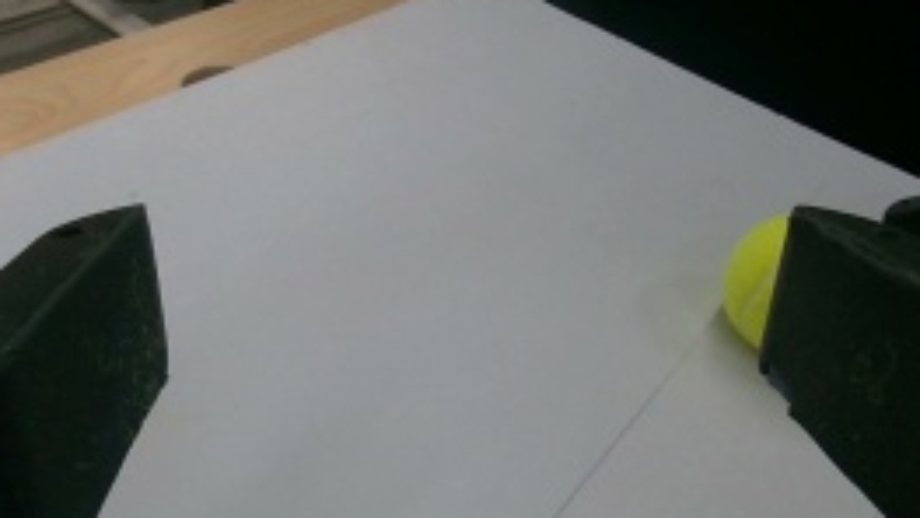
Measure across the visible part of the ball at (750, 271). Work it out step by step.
Real span ≈ 4.9 cm
Edges: (737, 334), (762, 221)
Apparent span = √((762 − 737)² + (334 − 221)²) = 116 px
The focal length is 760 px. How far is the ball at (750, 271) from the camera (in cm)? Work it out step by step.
Depth = focal length × real span / apparent span = 760 × 4.9 / 116 = 32.1 cm
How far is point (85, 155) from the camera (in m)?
0.371
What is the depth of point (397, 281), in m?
0.339
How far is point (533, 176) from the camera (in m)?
0.416
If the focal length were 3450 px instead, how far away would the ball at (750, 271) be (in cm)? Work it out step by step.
Depth = focal length × real span / apparent span = 3450 × 4.9 / 116 = 145.7 cm
